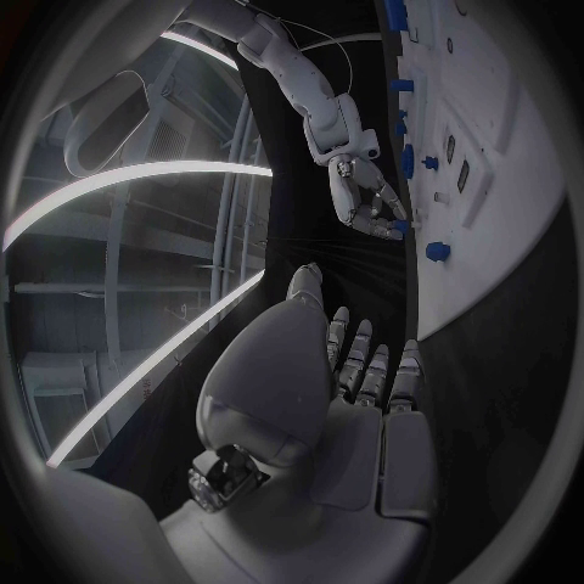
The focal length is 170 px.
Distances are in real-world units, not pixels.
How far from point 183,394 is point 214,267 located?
1.896m

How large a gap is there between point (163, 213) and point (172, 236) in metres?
0.337

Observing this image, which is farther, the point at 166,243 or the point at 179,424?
the point at 166,243

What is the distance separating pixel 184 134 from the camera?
1.855 meters

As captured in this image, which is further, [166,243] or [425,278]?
[166,243]

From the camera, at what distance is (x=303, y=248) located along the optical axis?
1.326 m

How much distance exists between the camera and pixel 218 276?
230.1 cm

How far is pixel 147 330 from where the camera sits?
172.9 centimetres

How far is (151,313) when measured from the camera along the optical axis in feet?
5.796

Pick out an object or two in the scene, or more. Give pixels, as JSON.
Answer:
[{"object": "board", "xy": [499, 170]}]

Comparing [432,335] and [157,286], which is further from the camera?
[157,286]

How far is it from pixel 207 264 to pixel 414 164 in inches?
103.97

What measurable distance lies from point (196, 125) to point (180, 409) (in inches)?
129.13

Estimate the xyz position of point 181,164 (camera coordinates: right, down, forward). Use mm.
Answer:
(-1189, -1089, 1317)

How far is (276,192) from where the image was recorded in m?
1.629

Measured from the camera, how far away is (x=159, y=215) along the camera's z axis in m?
1.653

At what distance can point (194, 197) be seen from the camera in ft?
6.767

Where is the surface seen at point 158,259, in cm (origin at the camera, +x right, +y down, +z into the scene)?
(-175.9, -35.5, 171.7)
